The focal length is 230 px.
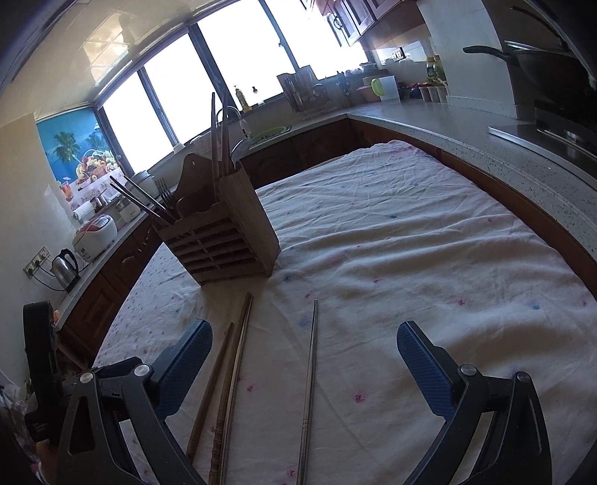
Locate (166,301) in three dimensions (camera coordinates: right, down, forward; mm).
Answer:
(-244, 81, 354)

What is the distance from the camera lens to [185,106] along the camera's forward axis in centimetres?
159.9

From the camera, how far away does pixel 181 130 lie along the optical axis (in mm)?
1736

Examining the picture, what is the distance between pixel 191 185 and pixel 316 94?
4.794 ft

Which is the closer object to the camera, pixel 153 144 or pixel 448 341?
pixel 448 341

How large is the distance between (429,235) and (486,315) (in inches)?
4.80

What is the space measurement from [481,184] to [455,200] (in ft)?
0.262

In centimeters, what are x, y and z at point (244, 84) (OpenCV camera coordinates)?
(-50.9, -147.3, 152.7)

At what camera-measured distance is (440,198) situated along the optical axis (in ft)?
0.930

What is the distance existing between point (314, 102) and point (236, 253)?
1.532m

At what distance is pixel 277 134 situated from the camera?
127.7 cm

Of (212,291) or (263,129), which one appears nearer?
(212,291)

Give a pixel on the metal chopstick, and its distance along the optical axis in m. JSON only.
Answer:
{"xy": [310, 373], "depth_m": 0.174}

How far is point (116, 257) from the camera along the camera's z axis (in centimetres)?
97.9

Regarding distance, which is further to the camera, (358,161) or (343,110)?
(343,110)

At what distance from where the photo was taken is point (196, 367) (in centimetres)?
8.8

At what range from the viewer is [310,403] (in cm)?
15.3

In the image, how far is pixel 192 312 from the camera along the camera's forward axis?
300mm
